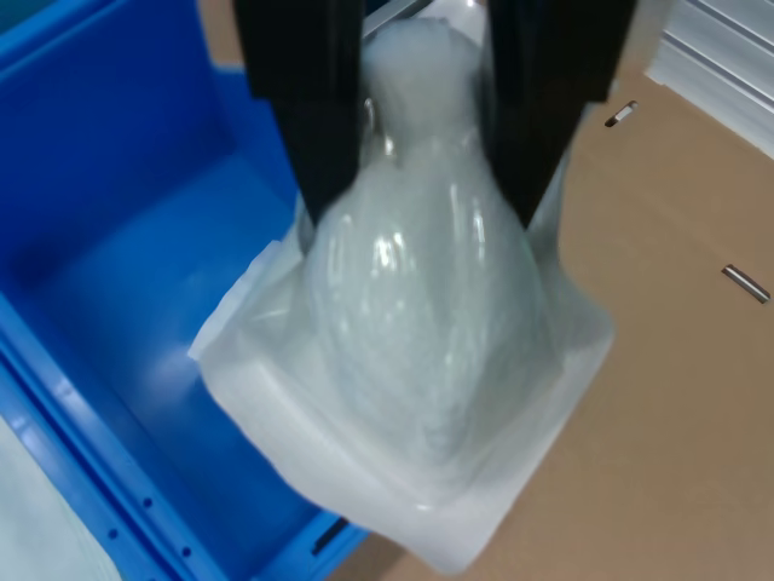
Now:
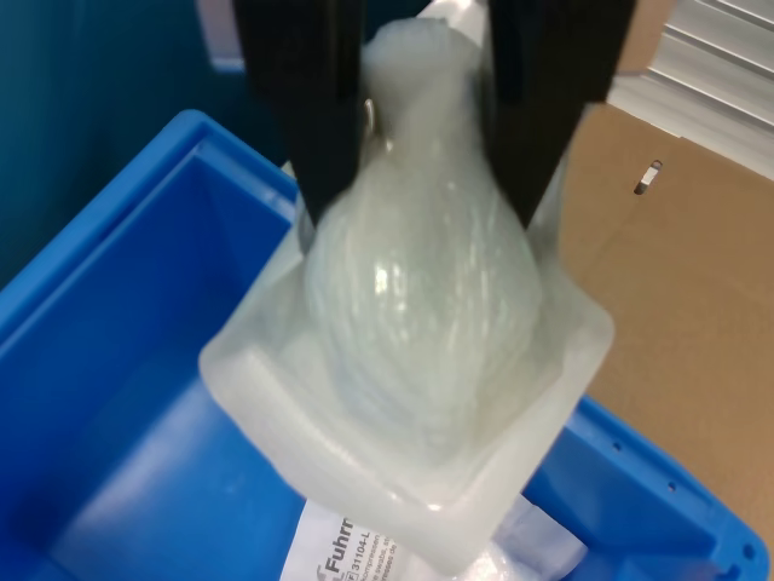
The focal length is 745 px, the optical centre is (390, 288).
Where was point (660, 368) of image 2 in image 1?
[581, 271]
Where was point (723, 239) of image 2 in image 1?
[674, 176]
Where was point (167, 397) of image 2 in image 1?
[152, 203]
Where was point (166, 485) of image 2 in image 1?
[135, 267]
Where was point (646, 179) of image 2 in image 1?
[619, 116]
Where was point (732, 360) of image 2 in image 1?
[648, 275]
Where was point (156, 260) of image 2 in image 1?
[142, 62]
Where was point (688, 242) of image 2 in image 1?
[641, 174]
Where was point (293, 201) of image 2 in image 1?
hidden
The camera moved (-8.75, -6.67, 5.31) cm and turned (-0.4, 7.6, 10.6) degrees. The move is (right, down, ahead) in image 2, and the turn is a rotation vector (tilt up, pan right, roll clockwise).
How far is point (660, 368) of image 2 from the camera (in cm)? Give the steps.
Match in image 1: (581, 271)
Lens distortion: small
Without the rotation = (581, 271) rotated by (0.4, -7.6, -10.6) degrees = (473, 241)
Parallax in x = 473 - 660 = -187 px
Pixels from centre = 473 - 390 = 83 px
Depth = (focal length * move right - pixels from centre * move ahead) / parallax = (745 * (-8.75) - 83 * 5.31) / (-187) = (-6518.75 - 440.73) / (-187) = -6959.48 / (-187) = 37.2 cm
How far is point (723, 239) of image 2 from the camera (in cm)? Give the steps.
Match in image 1: (674, 176)
Lens distortion: small
Without the rotation = (674, 176) rotated by (0.4, -7.6, -10.6) degrees = (542, 135)
Parallax in x = 542 - 723 = -181 px
Pixels from centre = 542 - 390 = 152 px
Depth = (focal length * move right - pixels from centre * move ahead) / parallax = (745 * (-8.75) - 152 * 5.31) / (-181) = (-6518.75 - 807.12) / (-181) = -7325.87 / (-181) = 40.5 cm
